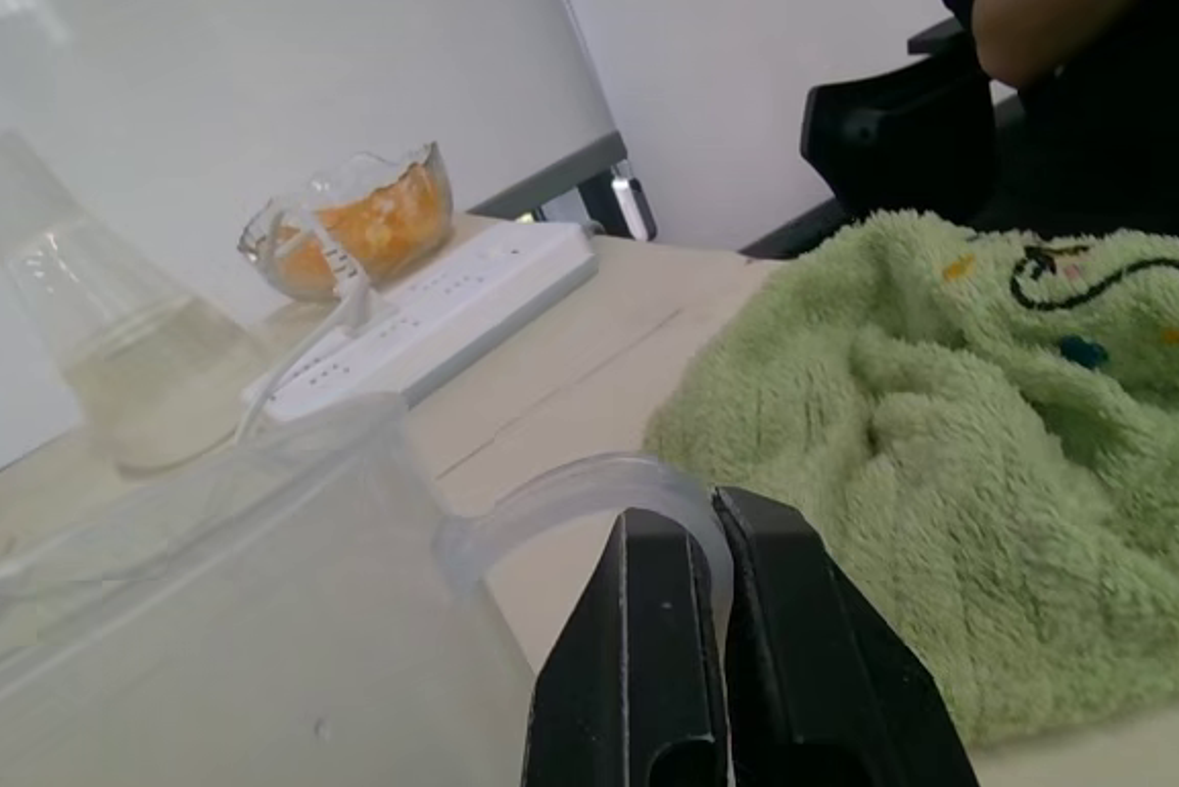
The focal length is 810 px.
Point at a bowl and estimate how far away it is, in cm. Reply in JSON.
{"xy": [387, 211], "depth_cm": 54.8}
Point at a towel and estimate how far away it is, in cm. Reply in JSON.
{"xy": [1022, 430], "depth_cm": 15.7}
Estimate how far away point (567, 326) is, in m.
0.406
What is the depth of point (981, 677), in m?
0.142
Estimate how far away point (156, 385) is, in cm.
45.5
